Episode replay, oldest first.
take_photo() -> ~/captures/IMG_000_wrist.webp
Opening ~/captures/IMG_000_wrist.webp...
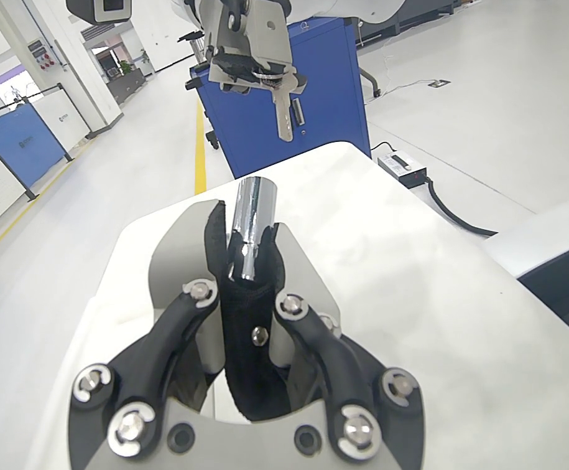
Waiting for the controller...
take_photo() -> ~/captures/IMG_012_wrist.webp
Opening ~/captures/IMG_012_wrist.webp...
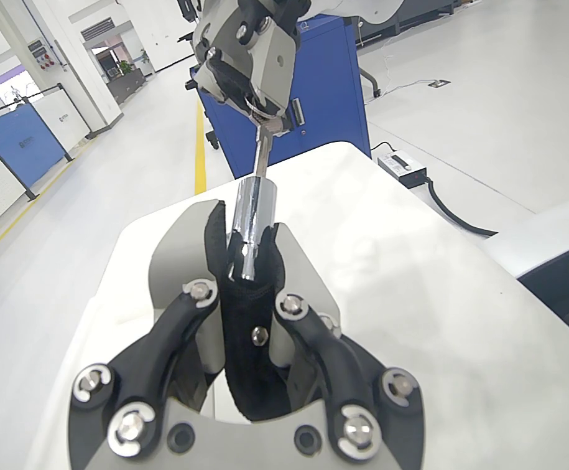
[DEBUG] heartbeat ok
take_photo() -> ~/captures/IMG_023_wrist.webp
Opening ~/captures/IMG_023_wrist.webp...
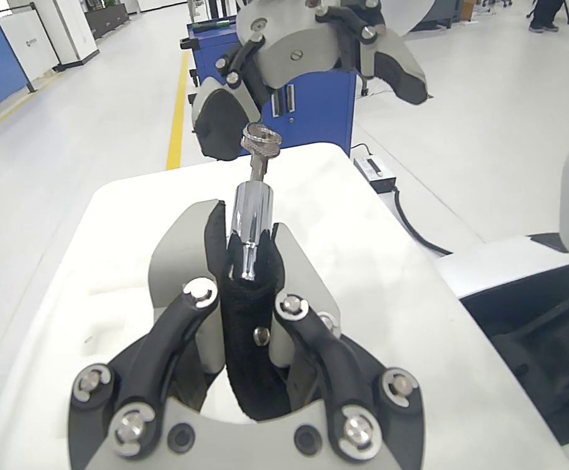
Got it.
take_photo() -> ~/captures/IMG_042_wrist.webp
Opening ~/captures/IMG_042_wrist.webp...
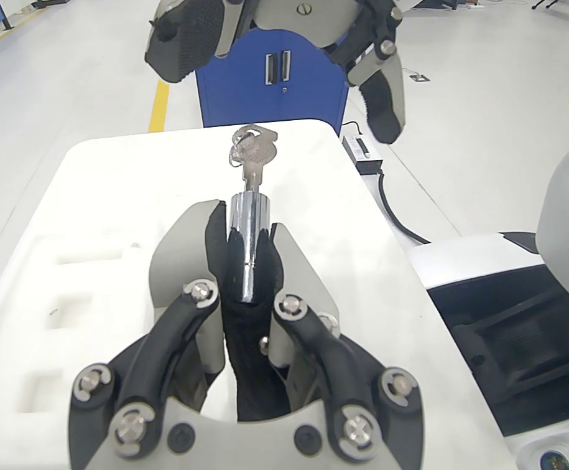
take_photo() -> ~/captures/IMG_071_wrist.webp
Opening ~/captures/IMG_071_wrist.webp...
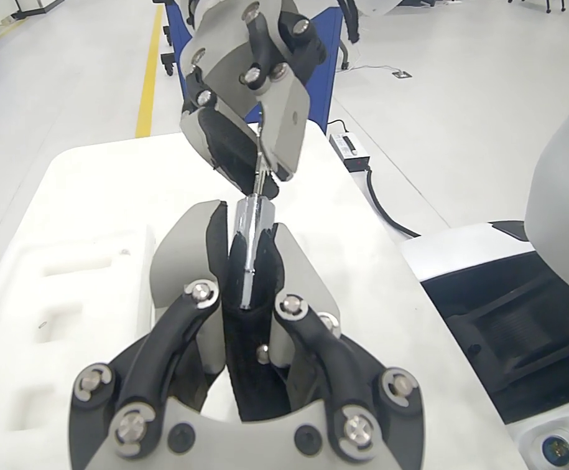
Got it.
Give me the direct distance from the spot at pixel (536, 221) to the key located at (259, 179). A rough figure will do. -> 45 cm.
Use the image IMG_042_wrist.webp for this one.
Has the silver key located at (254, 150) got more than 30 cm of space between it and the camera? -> No.
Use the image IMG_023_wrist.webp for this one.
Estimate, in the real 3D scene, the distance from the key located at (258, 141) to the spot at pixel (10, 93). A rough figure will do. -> 542 cm.
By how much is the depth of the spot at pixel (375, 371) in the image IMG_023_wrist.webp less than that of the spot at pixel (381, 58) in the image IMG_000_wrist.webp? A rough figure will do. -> 330 cm.
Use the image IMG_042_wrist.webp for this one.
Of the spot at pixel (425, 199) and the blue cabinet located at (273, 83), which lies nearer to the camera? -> The blue cabinet located at (273, 83).
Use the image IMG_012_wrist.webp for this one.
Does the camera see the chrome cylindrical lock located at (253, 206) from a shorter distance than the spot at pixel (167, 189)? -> Yes.
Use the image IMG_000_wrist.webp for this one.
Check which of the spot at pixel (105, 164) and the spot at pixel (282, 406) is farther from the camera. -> The spot at pixel (105, 164).
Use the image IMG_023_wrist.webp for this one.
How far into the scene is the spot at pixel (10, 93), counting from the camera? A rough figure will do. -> 350 cm.
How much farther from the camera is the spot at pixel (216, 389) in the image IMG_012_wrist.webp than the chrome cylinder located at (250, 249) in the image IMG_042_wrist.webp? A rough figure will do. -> 21 cm.
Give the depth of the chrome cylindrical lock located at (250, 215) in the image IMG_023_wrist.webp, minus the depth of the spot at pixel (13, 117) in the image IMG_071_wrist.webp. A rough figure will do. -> -181 cm.
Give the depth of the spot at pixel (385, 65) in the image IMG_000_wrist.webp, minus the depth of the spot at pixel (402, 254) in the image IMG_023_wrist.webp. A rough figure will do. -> 271 cm.
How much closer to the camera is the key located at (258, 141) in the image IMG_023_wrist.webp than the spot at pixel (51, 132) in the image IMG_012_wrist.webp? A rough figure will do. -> 412 cm.
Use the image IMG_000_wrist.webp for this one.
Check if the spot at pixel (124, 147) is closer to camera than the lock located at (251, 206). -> No.
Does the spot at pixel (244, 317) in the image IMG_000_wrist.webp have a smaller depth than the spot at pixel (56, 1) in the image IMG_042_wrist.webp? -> Yes.
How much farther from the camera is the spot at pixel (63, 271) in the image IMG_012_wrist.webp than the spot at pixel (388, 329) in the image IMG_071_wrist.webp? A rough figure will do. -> 150 cm.
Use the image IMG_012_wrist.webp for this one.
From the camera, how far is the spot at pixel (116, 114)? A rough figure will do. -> 565 cm.
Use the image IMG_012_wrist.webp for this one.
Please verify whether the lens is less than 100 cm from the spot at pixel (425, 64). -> No.
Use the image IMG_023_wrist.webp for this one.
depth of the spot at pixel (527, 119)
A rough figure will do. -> 210 cm.
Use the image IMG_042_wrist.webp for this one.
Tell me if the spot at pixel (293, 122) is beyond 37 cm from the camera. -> Yes.
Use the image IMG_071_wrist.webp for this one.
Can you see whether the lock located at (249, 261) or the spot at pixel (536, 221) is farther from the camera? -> The spot at pixel (536, 221).
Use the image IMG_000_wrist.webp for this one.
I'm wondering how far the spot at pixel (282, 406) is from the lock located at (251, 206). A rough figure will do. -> 8 cm.
